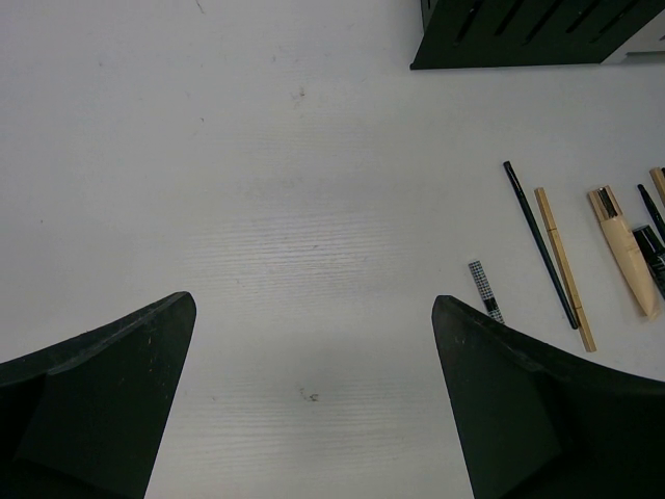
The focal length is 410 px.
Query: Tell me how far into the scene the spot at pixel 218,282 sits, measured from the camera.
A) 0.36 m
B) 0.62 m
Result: A
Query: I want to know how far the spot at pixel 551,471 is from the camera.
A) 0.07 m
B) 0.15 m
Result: A
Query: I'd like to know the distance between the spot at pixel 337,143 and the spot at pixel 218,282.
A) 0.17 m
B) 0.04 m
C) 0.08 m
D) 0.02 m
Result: A
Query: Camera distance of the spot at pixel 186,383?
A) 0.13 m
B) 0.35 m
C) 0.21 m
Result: B
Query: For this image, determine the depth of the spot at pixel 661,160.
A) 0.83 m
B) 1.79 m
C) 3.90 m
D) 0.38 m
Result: D
